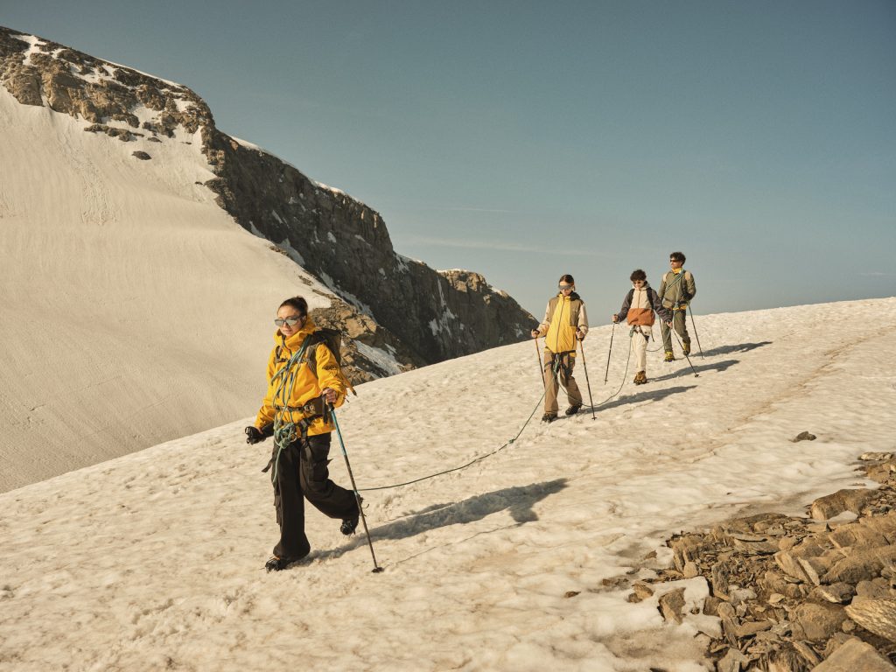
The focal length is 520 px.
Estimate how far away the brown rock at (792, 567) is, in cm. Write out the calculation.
Opposite edges: (777, 552), (808, 583)
Physical size ~ 32.4 cm
Size in pixels = sqrt((808 - 777)**2 + (583 - 552)**2) = 44 px
Depth = focal length * physical size / size in pixels = 520 * 32.4 / 44 = 382.9 cm
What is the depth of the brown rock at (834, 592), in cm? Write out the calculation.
Opposite edges: (812, 592), (855, 592)
Physical size ~ 28.3 cm
Size in pixels = 855 - 812 = 43 px
Depth = focal length * physical size / size in pixels = 520 * 28.3 / 43 = 342.2 cm
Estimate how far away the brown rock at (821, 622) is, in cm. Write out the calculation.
Opposite edges: (790, 618), (846, 618)
Physical size ~ 34.5 cm
Size in pixels = 846 - 790 = 56 px
Depth = focal length * physical size / size in pixels = 520 * 34.5 / 56 = 320.4 cm
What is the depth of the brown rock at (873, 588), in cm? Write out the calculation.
Opposite edges: (855, 586), (895, 590)
Physical size ~ 26.6 cm
Size in pixels = sqrt((895 - 855)**2 + (590 - 586)**2) = 40 px
Depth = focal length * physical size / size in pixels = 520 * 26.6 / 40 = 345.8 cm
